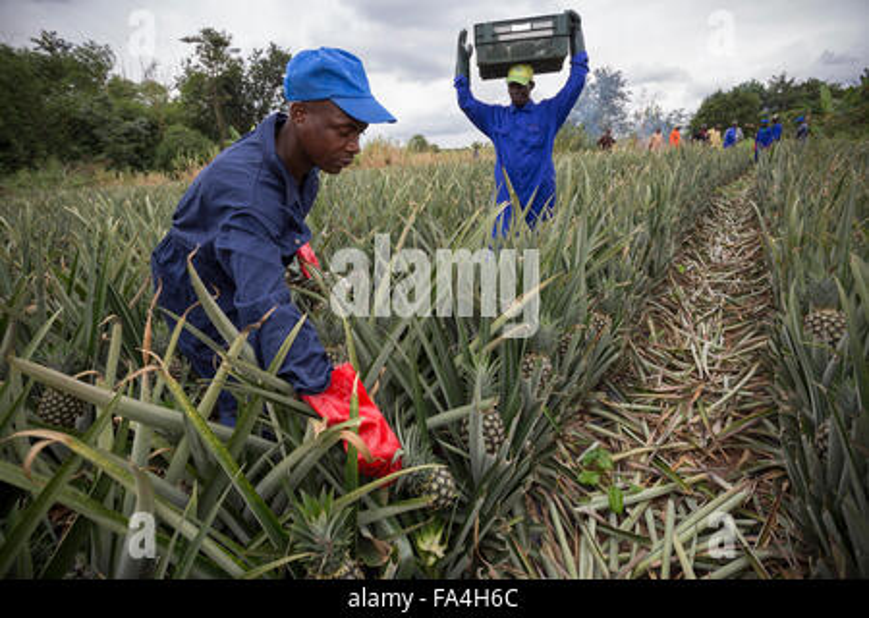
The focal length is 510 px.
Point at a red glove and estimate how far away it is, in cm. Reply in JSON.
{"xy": [367, 418], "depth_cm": 101.3}
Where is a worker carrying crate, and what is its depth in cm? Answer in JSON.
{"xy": [522, 112], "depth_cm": 300.8}
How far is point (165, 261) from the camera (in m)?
1.367
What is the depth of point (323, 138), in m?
1.243
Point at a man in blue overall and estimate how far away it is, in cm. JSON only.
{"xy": [275, 234], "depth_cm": 119.4}
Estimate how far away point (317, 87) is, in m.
1.204
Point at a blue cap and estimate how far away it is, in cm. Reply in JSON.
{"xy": [333, 84], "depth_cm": 119.9}
